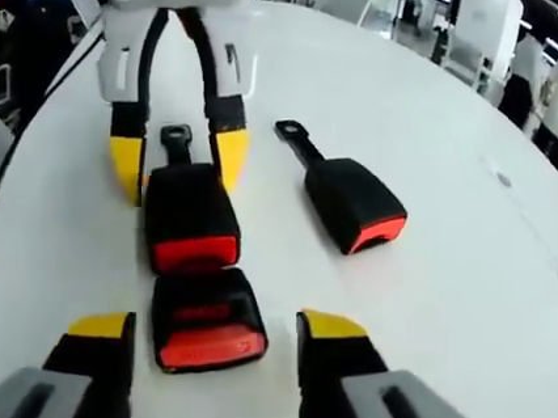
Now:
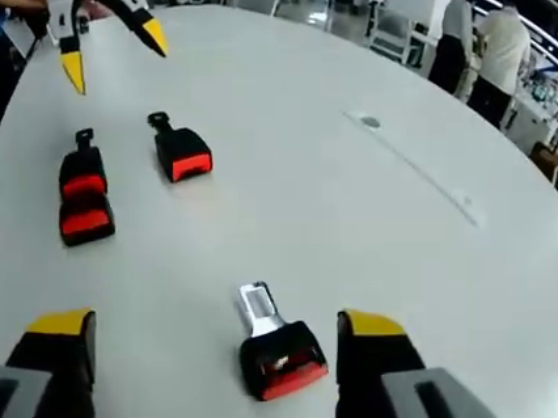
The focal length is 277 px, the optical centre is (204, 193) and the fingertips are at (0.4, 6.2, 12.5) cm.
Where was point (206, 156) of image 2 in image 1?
[398, 218]
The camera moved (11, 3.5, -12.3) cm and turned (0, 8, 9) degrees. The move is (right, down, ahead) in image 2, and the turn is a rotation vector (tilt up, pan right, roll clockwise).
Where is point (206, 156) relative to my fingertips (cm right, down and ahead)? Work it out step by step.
Match in image 1: (398, 218)
Lens distortion: too large to triangulate
Depth ≈ 29.1 cm
Right of the camera = (x - centre x) * depth / focal length = (206 - 204) * 29.1 / 277 = 0.2 cm
Down from the camera = (y - centre y) * depth / focal length = (156 - 193) * 29.1 / 277 = -3.9 cm
Offset = (right, down, depth) - fingertips = (0.2, -3.9, 29.1) - (0.4, 6.2, 12.5) = (-0.2, -10.1, 16.6) cm
If I closed now, would that point be between the fingertips? no
